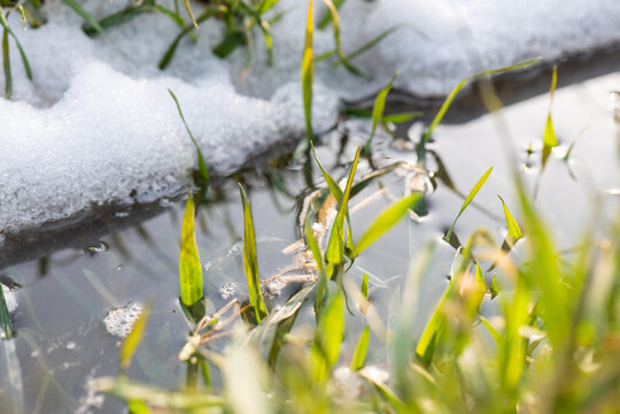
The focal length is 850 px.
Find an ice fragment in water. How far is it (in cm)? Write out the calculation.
Position in the image: (123, 319)
Endpoints: (108, 331), (141, 304)
Size in the image = √((141 − 108)² + (331 − 304)²) = 43 px
Actual size ≈ 1.7 cm
Distance = focal length × actual size ÷ size in the image = 850 × 1.7 ÷ 43 = 33.6 cm
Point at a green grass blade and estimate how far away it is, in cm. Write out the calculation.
Position in the image: (252, 260)
Endpoints: (240, 184), (258, 322)
Size in the image = √((258 − 240)² + (322 − 184)²) = 139 px
Actual size ≈ 5.4 cm
Distance = focal length × actual size ÷ size in the image = 850 × 5.4 ÷ 139 = 33.0 cm
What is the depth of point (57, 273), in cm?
36.0
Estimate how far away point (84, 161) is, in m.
0.402
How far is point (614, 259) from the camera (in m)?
0.248
